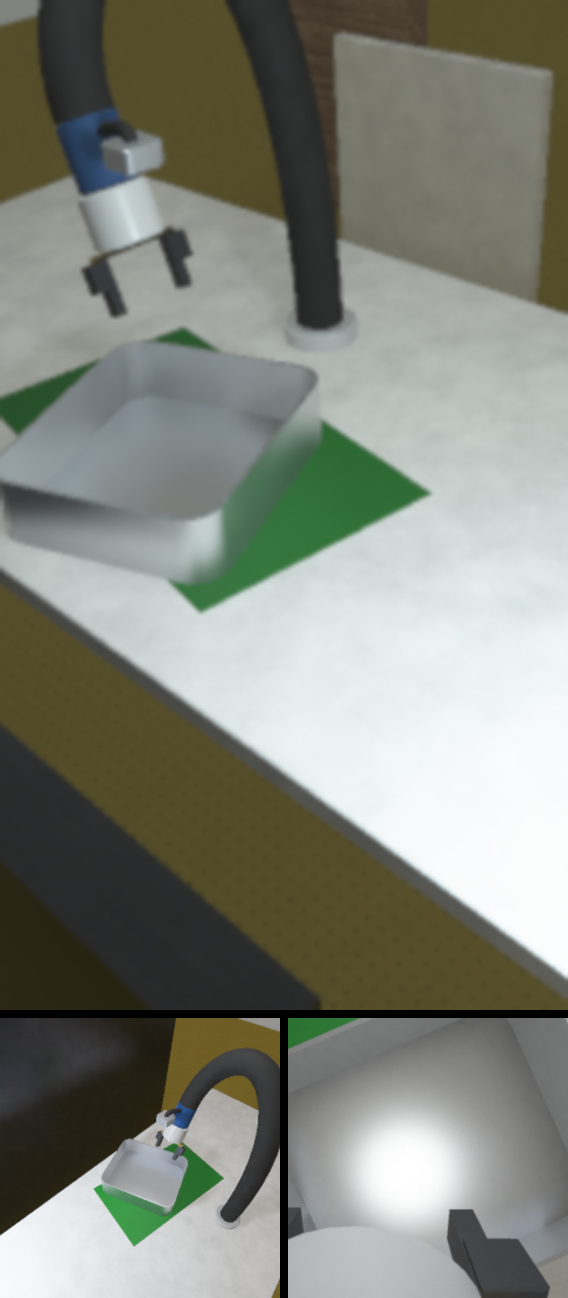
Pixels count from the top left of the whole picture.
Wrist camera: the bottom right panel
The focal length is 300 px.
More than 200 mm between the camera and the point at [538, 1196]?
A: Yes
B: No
A
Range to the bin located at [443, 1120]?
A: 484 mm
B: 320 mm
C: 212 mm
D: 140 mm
B
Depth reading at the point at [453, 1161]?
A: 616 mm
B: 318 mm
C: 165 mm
B
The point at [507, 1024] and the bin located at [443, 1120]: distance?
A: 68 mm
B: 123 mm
B
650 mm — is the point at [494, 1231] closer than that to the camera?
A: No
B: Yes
B
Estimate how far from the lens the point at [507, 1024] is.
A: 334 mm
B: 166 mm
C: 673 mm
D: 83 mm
A
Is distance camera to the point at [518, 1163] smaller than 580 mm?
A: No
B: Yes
B
